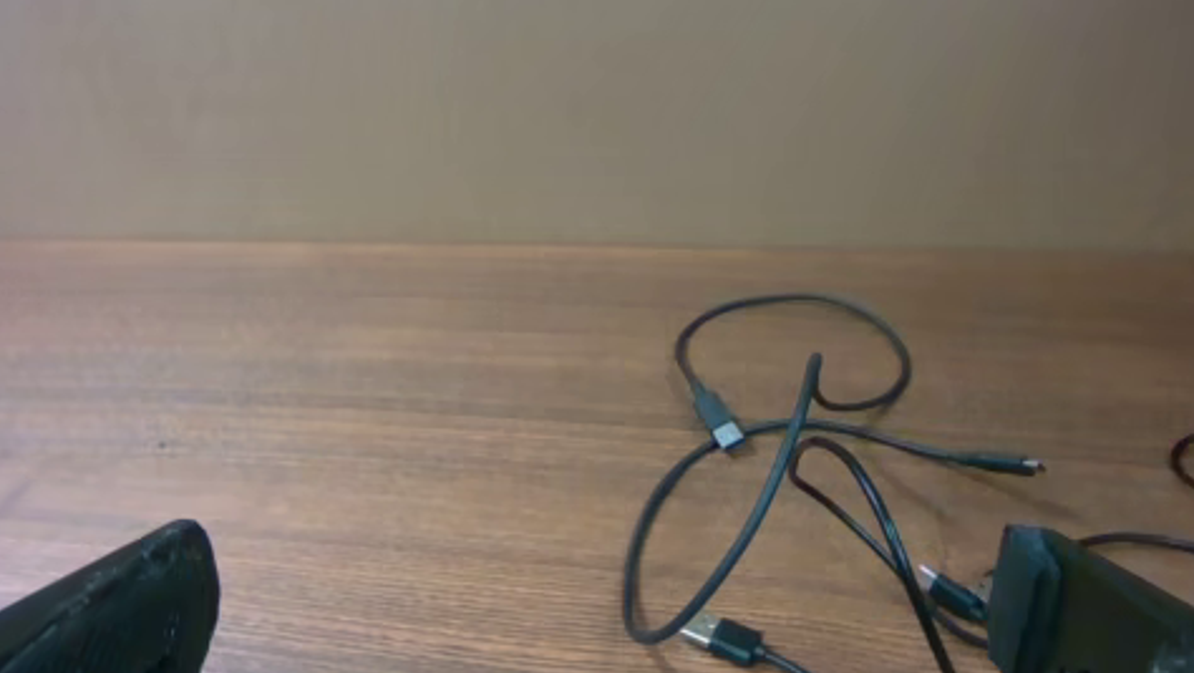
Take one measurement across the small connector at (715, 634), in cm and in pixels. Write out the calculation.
Physical size ≈ 2.9 cm
Opposite edges: (689, 624), (762, 653)
Apparent size = √((762 − 689)² + (653 − 624)²) = 79 px
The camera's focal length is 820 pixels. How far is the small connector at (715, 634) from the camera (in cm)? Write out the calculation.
Distance from the camera = focal length × physical size / apparent size = 820 × 2.9 / 79 = 30.1 cm
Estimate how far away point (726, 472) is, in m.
0.39
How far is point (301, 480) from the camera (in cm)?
40.6
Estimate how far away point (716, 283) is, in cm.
57.5
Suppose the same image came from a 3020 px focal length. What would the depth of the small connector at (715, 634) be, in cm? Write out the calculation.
Distance from the camera = focal length × physical size / apparent size = 3020 × 2.9 / 79 = 110.9 cm
